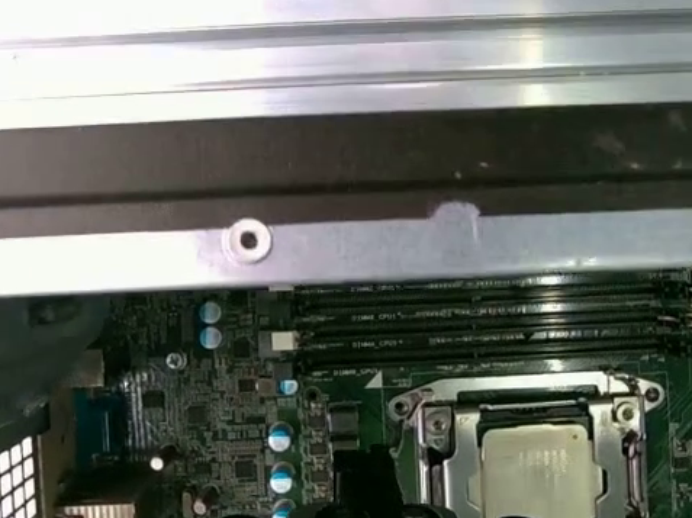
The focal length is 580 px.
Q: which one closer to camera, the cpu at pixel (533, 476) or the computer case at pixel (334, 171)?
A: computer case
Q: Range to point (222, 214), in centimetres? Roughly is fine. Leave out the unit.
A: 6
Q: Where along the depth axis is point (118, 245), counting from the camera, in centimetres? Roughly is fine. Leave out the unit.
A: 6
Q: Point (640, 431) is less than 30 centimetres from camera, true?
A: yes
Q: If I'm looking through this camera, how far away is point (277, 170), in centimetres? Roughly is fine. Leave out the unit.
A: 6
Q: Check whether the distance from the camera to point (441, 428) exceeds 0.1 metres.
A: yes
